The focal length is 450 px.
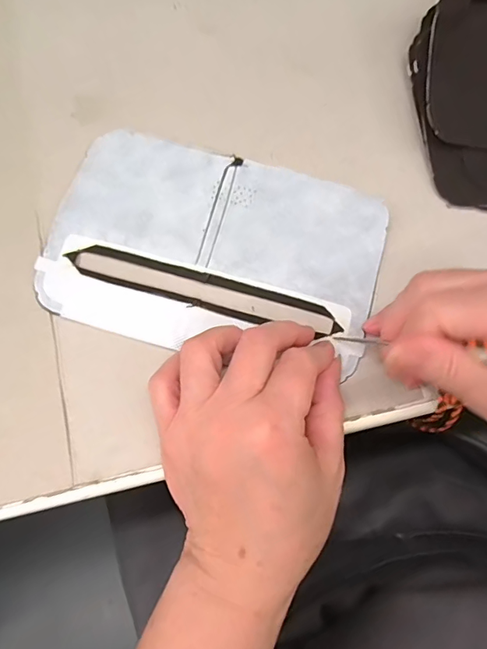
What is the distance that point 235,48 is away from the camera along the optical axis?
0.316 metres

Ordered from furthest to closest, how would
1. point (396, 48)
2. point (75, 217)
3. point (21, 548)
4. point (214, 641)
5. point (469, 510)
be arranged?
1. point (21, 548)
2. point (469, 510)
3. point (396, 48)
4. point (75, 217)
5. point (214, 641)

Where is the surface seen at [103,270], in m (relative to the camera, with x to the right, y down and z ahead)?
(-0.085, -0.033, 0.269)

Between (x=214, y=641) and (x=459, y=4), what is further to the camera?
(x=459, y=4)

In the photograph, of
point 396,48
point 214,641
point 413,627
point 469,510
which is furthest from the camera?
point 469,510

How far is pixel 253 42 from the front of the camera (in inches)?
12.52

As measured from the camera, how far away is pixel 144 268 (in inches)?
10.61

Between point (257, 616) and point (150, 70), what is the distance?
1.091 ft

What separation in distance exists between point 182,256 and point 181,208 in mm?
34

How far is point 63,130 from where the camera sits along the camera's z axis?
0.296m

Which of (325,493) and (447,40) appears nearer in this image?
(325,493)

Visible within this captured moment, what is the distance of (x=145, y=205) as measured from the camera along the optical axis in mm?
282

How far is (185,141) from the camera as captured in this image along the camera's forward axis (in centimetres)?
29.4

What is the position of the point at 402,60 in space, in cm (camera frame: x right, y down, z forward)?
(11.1, -18.5, 31.3)

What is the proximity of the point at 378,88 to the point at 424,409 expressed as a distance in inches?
8.65

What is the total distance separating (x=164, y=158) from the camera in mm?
292

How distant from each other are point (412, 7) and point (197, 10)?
155 millimetres

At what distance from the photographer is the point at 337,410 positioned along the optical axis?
0.771ft

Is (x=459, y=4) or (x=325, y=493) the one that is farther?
(x=459, y=4)

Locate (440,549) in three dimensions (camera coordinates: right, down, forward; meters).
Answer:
(0.152, 0.174, 0.344)

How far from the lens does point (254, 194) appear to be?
28.6cm

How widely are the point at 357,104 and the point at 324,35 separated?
0.063m

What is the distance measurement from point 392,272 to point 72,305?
19.3cm
